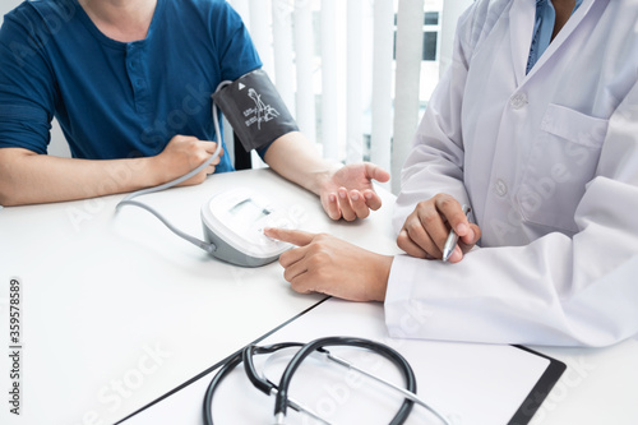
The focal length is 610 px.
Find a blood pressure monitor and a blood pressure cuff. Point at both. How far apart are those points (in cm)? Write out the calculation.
Blood pressure monitor: at (243, 227), depth ≈ 81.7 cm
Blood pressure cuff: at (254, 110), depth ≈ 115.8 cm
Offset in the image plane ≈ 21.6 cm
Depth offset = 115.8 - 81.7 = 34.1 cm
Distance = √(offset in the image plane² + depth offset²) = √(21.6² + 34.1²) = 40.4 cm
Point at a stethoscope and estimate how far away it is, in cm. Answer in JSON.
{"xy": [295, 365], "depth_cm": 58.9}
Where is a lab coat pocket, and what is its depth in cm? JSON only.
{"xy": [560, 167], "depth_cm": 77.8}
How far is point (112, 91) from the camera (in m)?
1.181
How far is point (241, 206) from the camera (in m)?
0.858
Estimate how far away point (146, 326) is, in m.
0.700
